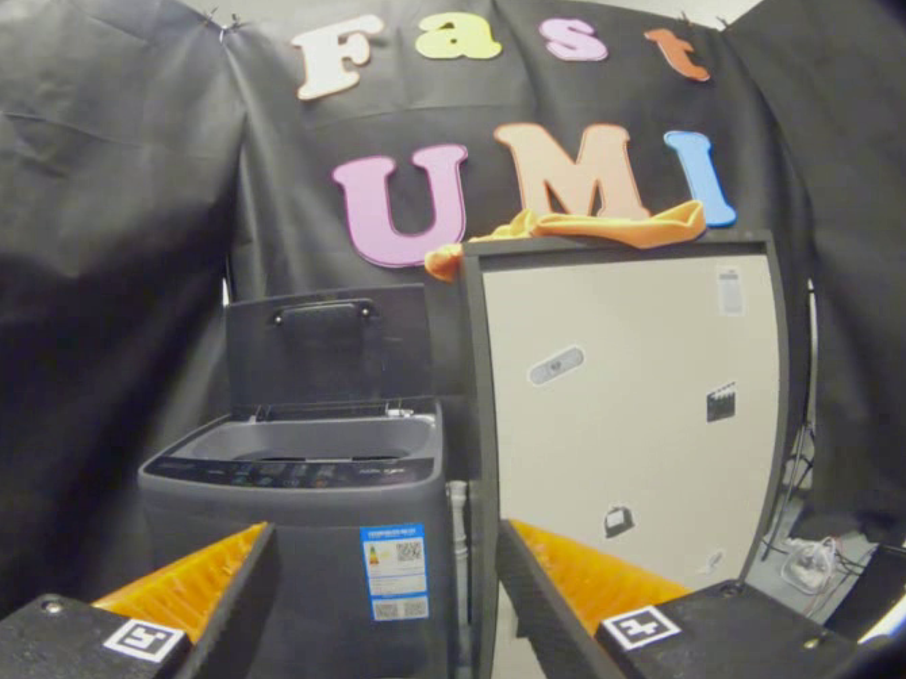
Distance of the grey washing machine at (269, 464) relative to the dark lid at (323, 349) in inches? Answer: 10.6 inches
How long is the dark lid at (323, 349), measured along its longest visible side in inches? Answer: 13.1 inches
